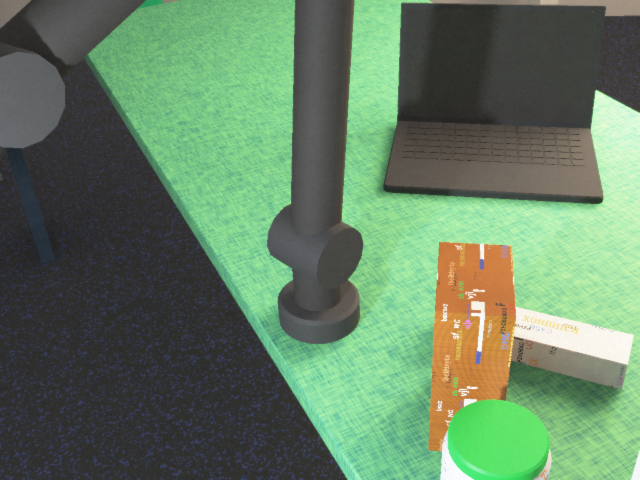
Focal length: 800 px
### What distance separates point (x=494, y=46) from the camera (mm)?
1220 mm.

### What's the depth to the box seen at (x=470, y=330) (mm)?
666 mm.

### Which one's nearer, the laptop seen at (x=497, y=102) or point (x=321, y=296)?
Point (x=321, y=296).

### which is deeper point (x=434, y=341) or point (x=449, y=139)
Point (x=449, y=139).

### How far would I have to move to get from the laptop seen at (x=497, y=102) to the box seen at (x=470, y=330) in a straight line (mm)?
669 mm.

### Please report the distance between the lens and point (x=451, y=127). Measure in mm.
1260 mm.

### What's the distance from my viewpoint to point (x=610, y=362) (mm)?
800 mm.

